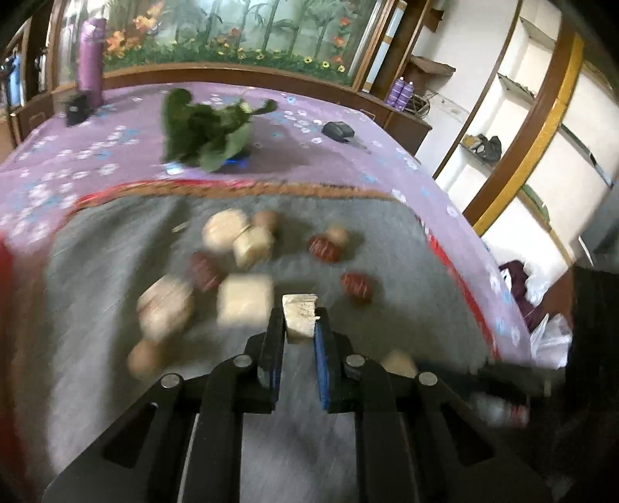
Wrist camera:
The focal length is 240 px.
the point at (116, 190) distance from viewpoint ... 0.164 metres.
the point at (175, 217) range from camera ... 0.170 metres.
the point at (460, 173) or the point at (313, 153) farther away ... The point at (460, 173).
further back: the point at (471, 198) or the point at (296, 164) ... The point at (471, 198).
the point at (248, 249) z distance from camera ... 0.152 metres.
